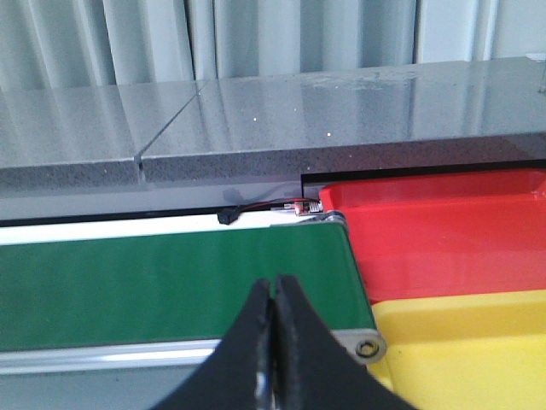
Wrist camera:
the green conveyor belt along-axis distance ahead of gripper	19.8cm
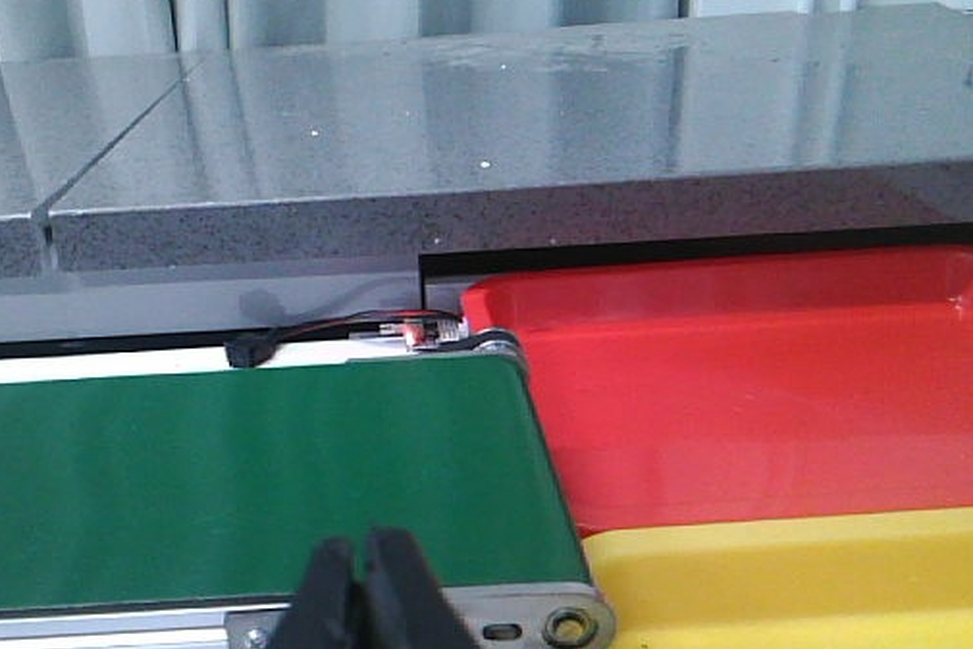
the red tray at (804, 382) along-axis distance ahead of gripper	36.2cm
